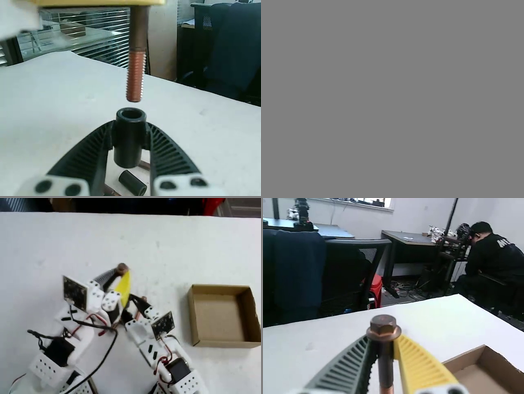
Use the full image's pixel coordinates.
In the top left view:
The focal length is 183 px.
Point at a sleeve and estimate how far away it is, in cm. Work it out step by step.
Position in the image: (129, 138)
Edges: (127, 168), (133, 108)
Apparent size = √((133 − 127)² + (168 − 108)²) = 60 px
Physical size ≈ 4.3 cm
Distance from the camera = focal length × physical size / apparent size = 183 × 4.3 / 60 = 13.1 cm
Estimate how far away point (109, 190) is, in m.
0.241
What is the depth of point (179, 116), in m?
0.419
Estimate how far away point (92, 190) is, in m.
0.076
